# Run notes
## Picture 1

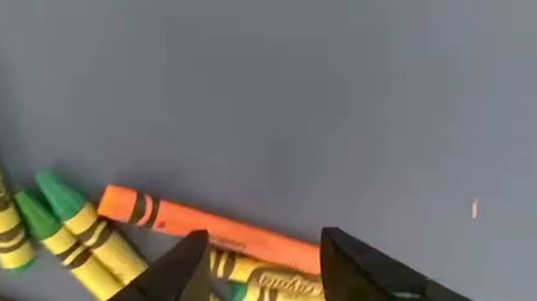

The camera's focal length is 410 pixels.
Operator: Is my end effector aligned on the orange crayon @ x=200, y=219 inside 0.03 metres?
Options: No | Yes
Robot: Yes
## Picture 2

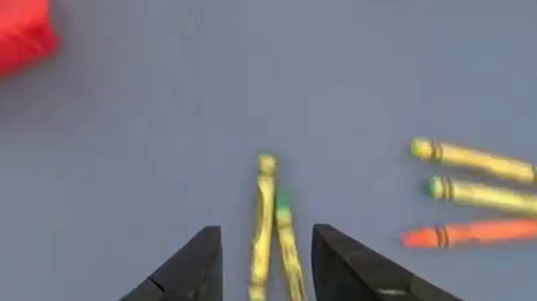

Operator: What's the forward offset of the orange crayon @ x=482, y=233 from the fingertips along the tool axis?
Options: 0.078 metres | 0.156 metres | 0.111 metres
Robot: 0.111 metres
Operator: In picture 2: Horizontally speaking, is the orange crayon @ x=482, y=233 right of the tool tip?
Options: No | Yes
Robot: Yes
